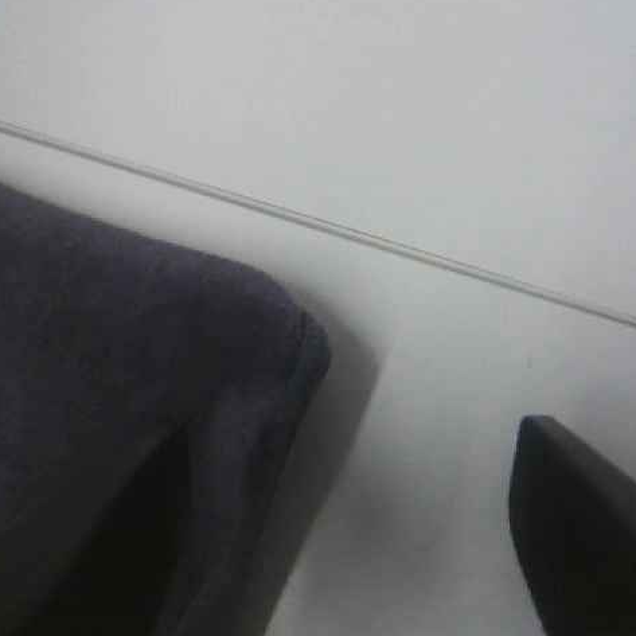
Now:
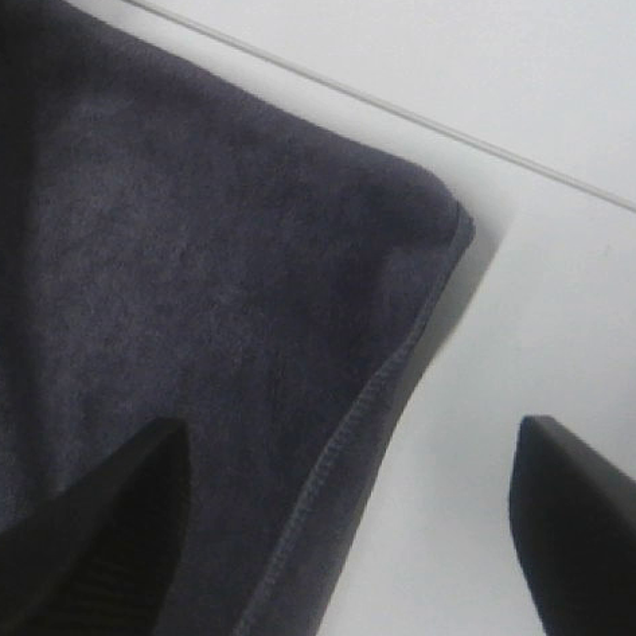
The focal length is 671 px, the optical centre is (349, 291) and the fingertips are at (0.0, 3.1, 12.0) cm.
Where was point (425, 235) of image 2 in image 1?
[263, 367]
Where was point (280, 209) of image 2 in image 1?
[59, 349]
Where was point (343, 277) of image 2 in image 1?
[156, 442]
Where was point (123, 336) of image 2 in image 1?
out of view
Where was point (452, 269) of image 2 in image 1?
[300, 417]
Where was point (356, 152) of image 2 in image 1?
[162, 258]
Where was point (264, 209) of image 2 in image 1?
[37, 351]
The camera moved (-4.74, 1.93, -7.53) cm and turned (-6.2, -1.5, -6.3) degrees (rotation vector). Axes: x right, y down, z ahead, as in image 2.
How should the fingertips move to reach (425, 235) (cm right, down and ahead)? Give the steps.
Match in image 1: (263, 367)
Lens distortion: small
Corrected for the turn = (263, 367) rotated by (6.2, 1.5, 6.3) degrees = (277, 285)
Disparity in x = 277 − 425 = -148 px
Pixels from centre = 277 − 349 = -72 px
Depth = (focal length × move right − pixels from centre × move ahead) ÷ disparity = (671 × (-4.74) − (-72) × (-7.53)) ÷ (-148) = (-3180.54 − 542.16) ÷ (-148) = -3722.7 ÷ (-148) = 25.2 cm
Right of the camera = (x − centre x) × depth ÷ focal length = (425 − 349) × 25.2 ÷ 671 = 2.9 cm
Down from the camera = (y − centre y) × depth ÷ focal length = (235 − 291) × 25.2 ÷ 671 = -2.1 cm
Offset = (right, down, depth) − fingertips = (2.9, -2.1, 25.2) − (0.0, 3.1, 12.0) = (2.9, -5.2, 13.2) cm
Between the fingers? no
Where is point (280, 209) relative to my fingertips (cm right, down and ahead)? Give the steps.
Match in image 1: (59, 349)
Lens distortion: small
Corrected for the turn = (59, 349) rotated by (6.2, 1.5, 6.3) degrees = (79, 245)
Disparity in x = 79 − 280 = -201 px
Pixels from centre = 79 − 349 = -270 px
Depth = (focal length × move right − pixels from centre × move ahead) ÷ disparity = (671 × (-4.74) − (-270) × (-7.53)) ÷ (-201) = (-3180.54 − 2033.1) ÷ (-201) = -5213.64 ÷ (-201) = 25.9 cm
Right of the camera = (x − centre x) × depth ÷ focal length = (280 − 349) × 25.9 ÷ 671 = -2.7 cm
Down from the camera = (y − centre y) × depth ÷ focal length = (209 − 291) × 25.9 ÷ 671 = -3.2 cm
Offset = (right, down, depth) − fingertips = (-2.7, -3.2, 25.9) − (0.0, 3.1, 12.0) = (-2.7, -6.3, 13.9) cm
Between the fingers? no
